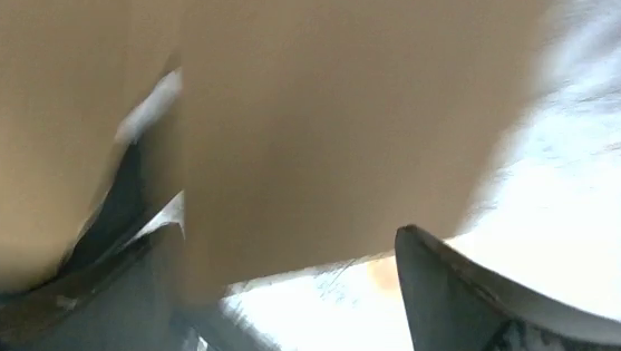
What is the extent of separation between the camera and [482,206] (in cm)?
29.2

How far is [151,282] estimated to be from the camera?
116mm

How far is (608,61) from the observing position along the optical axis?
0.250m

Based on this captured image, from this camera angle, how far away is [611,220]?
0.258 metres

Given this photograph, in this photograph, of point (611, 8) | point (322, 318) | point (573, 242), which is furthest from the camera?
point (322, 318)

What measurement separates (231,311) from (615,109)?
31.8 cm

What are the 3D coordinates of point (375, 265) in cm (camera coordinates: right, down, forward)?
(4.4, 6.2, 33.6)

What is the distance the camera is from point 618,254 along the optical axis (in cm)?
25.8

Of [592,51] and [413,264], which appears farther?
[592,51]

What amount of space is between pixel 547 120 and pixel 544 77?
2.4cm

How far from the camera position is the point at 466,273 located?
102mm

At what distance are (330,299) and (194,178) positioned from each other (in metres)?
0.236

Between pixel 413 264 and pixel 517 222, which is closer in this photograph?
pixel 413 264

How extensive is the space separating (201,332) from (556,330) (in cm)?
41.3

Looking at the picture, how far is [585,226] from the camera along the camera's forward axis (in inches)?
10.42

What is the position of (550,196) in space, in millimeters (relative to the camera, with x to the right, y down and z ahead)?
(133, 12, 272)

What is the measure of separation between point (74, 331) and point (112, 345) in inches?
0.70

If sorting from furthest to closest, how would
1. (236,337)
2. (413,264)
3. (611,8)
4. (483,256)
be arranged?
(236,337), (483,256), (611,8), (413,264)

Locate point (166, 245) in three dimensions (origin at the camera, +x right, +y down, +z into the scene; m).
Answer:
(-0.040, 0.019, 0.131)

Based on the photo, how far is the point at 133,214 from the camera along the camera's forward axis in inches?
5.59

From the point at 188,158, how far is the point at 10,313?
0.075 meters

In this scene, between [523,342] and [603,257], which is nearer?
[523,342]

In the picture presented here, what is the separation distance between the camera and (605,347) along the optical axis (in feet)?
0.174
